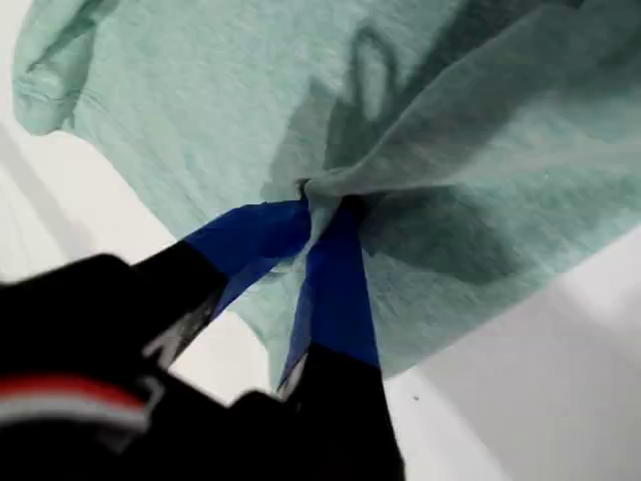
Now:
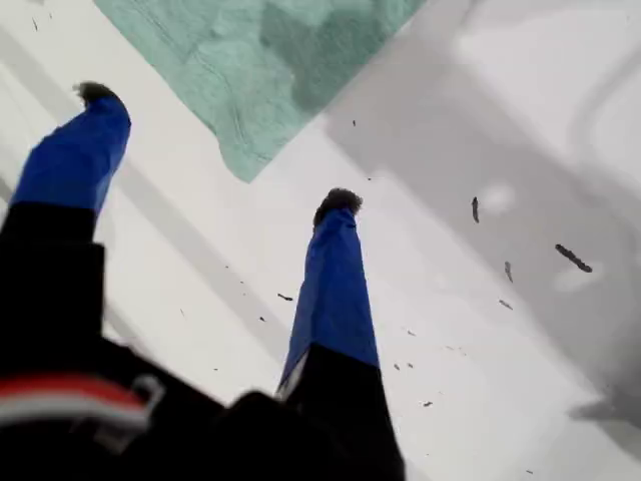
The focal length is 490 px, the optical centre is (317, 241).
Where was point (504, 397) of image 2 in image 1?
out of view
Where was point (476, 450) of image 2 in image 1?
out of view
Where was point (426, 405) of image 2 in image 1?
out of view
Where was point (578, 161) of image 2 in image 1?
out of view
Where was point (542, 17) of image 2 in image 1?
out of view
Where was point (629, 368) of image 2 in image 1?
out of view
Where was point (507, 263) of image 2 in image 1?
out of view
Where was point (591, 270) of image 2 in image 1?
out of view
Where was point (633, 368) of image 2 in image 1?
out of view
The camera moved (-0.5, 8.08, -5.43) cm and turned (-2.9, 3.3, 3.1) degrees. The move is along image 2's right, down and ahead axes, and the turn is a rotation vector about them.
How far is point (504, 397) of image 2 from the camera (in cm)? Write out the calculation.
In image 1: out of view, so can't triangulate
Depth by eye ~ 23.0 cm
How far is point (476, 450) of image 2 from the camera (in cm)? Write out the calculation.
In image 1: out of view, so can't triangulate
Depth by eye ~ 25.4 cm
